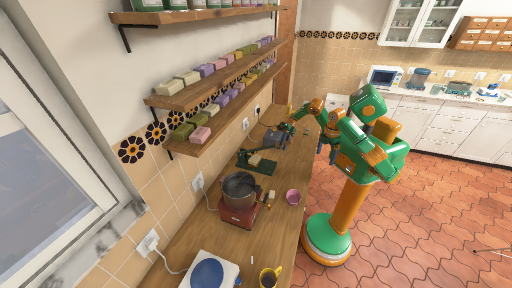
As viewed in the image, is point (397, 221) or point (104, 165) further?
point (397, 221)

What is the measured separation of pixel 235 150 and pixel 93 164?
2.916 ft

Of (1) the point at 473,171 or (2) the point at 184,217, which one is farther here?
(1) the point at 473,171

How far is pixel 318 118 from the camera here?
39.48 inches

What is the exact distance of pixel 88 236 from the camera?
0.573 m

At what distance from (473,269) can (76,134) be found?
2637 mm

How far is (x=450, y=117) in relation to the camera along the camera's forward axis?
215.8 centimetres

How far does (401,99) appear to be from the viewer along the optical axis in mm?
2232

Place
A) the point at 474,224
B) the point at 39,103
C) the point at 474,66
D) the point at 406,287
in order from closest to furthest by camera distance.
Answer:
the point at 39,103 → the point at 406,287 → the point at 474,224 → the point at 474,66

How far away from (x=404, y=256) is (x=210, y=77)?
205.2 centimetres

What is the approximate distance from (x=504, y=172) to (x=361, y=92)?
3085mm

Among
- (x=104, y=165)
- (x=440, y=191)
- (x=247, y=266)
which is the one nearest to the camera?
(x=104, y=165)

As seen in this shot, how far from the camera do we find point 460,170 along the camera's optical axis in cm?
232.3

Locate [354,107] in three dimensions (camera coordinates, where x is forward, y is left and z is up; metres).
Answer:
(0.786, -0.422, 0.157)

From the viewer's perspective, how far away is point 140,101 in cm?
57.4

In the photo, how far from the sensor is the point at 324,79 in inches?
114.80

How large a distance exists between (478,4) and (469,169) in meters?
1.881

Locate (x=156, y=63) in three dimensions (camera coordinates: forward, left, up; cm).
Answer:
(59.9, 32.5, 26.3)

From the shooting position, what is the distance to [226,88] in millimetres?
1050

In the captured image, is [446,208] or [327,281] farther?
[446,208]

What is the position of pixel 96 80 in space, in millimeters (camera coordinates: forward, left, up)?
(453, 394, 157)

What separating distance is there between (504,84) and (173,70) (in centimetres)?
368.5

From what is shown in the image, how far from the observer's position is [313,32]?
261.1 cm
